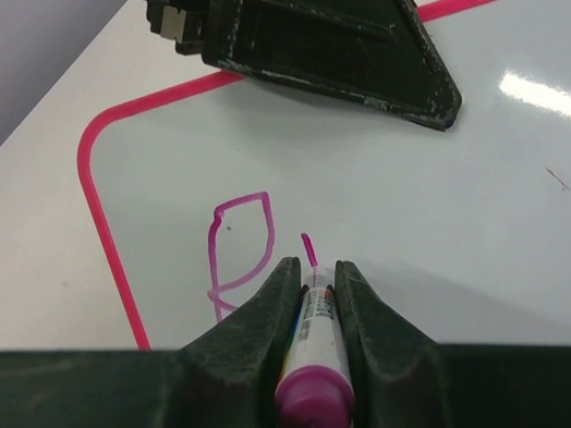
Which is nearer to us in this shot, the spot at (44, 244) or the spot at (324, 148)?
spot at (324, 148)
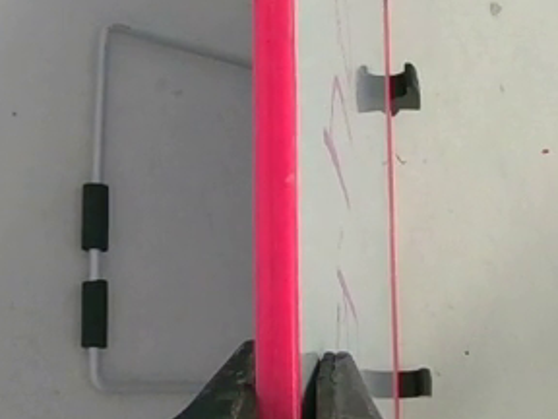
Which is nearer to us in this shot, the spot at (64, 214) or the spot at (483, 16)?
spot at (64, 214)
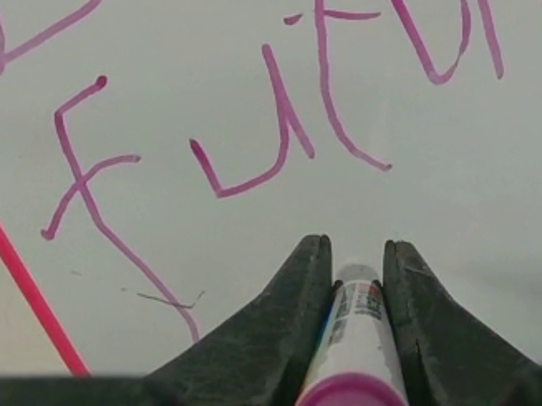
Which is nearer to us in this shot, the spot at (342, 377) or the spot at (158, 169)?
spot at (342, 377)
